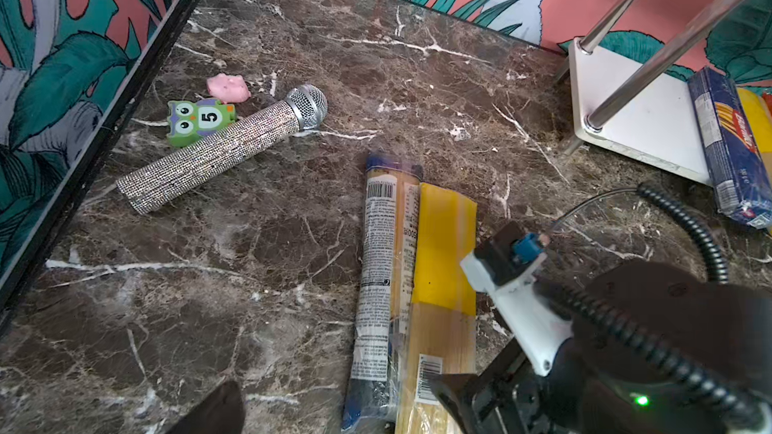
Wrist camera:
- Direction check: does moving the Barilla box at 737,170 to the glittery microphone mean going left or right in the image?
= left
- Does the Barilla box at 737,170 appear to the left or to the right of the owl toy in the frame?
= right
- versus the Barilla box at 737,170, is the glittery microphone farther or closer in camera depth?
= closer
